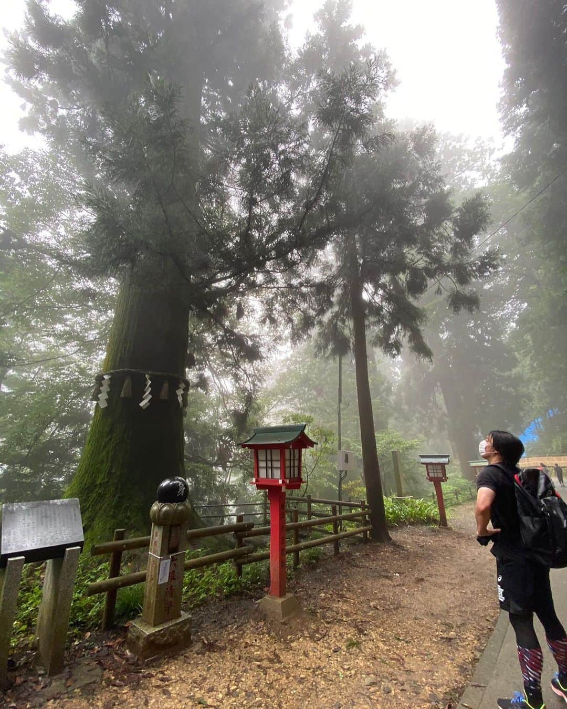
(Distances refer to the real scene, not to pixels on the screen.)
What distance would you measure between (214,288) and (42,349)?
13.0 m

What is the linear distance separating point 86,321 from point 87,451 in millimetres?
8984

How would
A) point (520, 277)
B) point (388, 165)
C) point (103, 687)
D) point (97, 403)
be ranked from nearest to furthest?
point (103, 687)
point (97, 403)
point (388, 165)
point (520, 277)

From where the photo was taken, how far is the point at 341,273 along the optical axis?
8422mm

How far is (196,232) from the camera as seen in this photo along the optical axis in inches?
204

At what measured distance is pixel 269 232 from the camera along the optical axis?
17.0 feet

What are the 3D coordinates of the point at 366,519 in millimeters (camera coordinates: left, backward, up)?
(-1760, -7012, -3515)

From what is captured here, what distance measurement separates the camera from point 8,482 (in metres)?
8.84

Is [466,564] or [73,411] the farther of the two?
[73,411]

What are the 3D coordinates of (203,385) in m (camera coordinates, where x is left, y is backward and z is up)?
(2.09, -8.66, -0.82)

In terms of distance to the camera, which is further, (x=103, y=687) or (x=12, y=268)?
(x=12, y=268)

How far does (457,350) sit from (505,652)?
24369mm

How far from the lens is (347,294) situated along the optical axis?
866 centimetres

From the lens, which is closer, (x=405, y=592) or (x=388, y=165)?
(x=405, y=592)

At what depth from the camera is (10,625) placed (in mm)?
2340

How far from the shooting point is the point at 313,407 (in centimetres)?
2034

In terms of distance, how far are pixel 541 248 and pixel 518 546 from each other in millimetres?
21281

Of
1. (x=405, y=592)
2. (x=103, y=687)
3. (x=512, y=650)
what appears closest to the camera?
(x=103, y=687)

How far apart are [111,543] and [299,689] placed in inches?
81.5

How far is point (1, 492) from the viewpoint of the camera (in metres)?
9.01

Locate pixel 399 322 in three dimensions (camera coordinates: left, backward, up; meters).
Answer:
(-2.96, -8.38, 0.82)

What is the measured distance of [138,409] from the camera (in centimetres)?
568

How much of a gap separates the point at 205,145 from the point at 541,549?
34.5 ft
